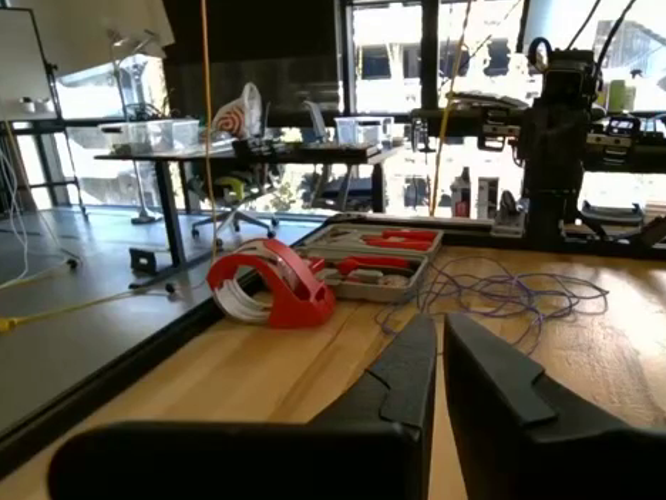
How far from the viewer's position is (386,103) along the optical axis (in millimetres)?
3496

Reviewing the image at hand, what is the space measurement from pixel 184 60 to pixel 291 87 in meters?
1.019

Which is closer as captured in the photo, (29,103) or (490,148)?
(490,148)

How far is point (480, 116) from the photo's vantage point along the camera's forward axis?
1127 mm

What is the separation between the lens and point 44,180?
4.742 meters

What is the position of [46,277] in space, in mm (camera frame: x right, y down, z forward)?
(-1920, 184, 3318)

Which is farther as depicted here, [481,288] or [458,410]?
[481,288]

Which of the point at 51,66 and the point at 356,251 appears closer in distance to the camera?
the point at 356,251

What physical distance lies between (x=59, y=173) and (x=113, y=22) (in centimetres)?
157.2

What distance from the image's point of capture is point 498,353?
7.6 cm

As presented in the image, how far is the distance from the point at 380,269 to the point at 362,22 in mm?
3289

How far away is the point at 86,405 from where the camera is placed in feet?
1.323

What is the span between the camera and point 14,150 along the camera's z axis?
14.807ft

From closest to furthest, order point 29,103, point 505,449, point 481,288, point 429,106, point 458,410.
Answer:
point 505,449 < point 458,410 < point 481,288 < point 429,106 < point 29,103

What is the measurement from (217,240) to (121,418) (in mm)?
3370

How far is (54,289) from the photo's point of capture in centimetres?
308.0

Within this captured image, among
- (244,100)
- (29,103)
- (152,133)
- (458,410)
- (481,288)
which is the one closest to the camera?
(458,410)

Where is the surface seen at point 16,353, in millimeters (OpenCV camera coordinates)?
(-1468, 487, 2306)

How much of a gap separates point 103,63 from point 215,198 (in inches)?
66.04

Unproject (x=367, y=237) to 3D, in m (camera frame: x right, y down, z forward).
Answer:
(0.060, -0.021, 0.769)

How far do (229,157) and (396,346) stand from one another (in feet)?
8.084

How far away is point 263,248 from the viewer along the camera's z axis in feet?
1.716

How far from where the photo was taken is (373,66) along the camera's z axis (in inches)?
137.01
